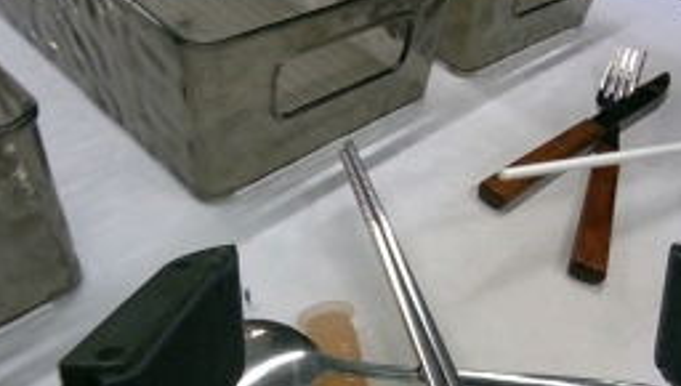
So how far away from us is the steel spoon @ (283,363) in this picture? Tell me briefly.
Maybe 18.7 centimeters.
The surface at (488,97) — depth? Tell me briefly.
It's about 34.5 centimeters away.
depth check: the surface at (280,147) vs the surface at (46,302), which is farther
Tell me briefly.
It would be the surface at (280,147).
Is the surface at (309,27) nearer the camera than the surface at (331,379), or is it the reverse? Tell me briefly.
That's the surface at (331,379).
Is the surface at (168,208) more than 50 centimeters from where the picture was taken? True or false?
False.
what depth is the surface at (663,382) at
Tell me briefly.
Roughly 21.1 centimeters.
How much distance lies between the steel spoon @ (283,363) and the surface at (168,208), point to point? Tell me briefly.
Straight line: 9.9 centimeters.
